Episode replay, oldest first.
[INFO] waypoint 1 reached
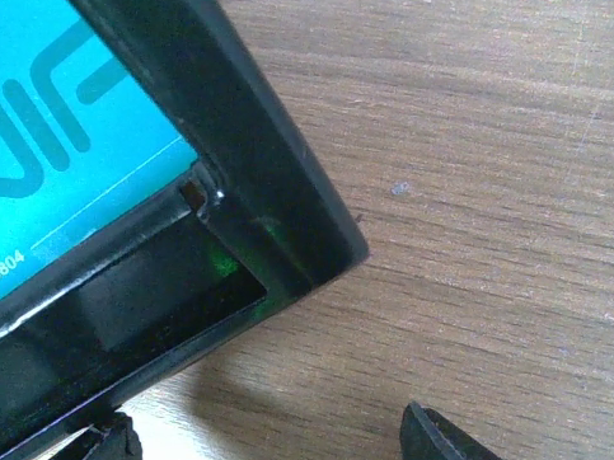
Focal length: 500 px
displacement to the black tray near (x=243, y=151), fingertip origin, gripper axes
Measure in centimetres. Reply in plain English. Move the gripper 0.3cm left, 5.9cm up and 1.8cm back.
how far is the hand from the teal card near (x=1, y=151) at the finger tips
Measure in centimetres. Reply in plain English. Around 7.7cm to the teal card near (x=1, y=151).
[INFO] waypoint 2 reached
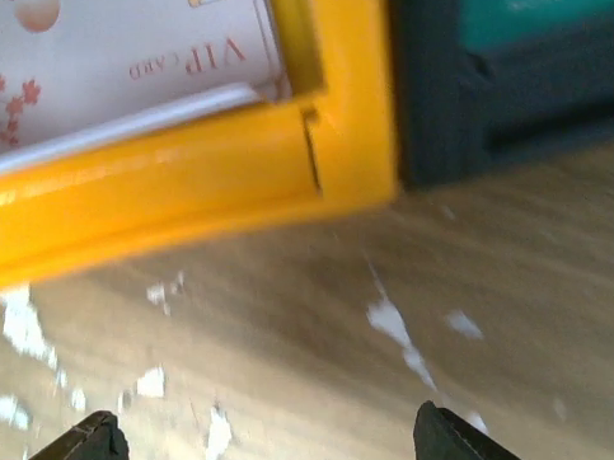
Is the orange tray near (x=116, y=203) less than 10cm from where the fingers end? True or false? True
